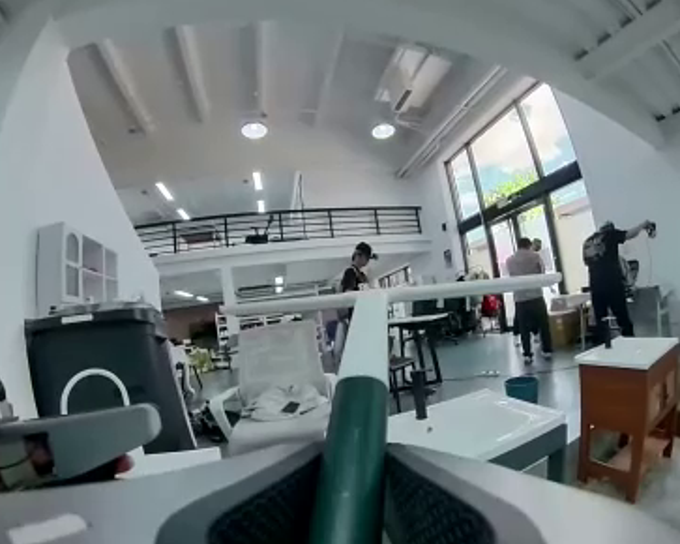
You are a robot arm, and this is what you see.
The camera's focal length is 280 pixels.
Locate a dark green handle with one point. Write "NOT_FOUND" for anything that's not in the picture.

x=340, y=524

Compare the depth of the spot at x=336, y=42 and the spot at x=274, y=173; which is closer to the camera?

The spot at x=336, y=42

